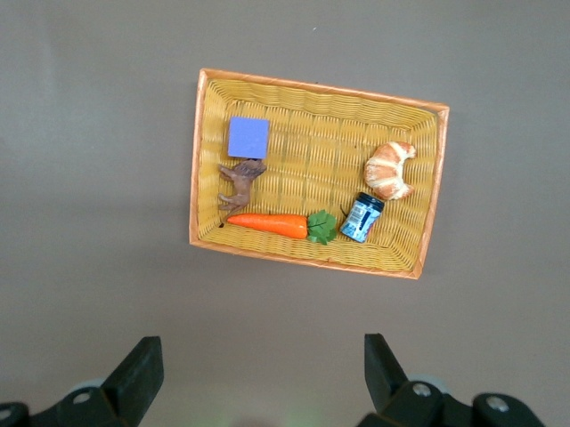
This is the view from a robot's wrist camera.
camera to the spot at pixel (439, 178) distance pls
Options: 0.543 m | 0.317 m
0.543 m
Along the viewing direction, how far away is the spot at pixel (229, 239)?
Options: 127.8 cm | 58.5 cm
58.5 cm
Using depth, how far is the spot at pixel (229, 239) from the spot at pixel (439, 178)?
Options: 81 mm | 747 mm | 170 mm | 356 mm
356 mm
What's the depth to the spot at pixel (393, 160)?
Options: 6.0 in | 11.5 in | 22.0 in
22.0 in
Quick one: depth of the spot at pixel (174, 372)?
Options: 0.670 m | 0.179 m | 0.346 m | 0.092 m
0.670 m
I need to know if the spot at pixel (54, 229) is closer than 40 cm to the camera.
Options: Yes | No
No
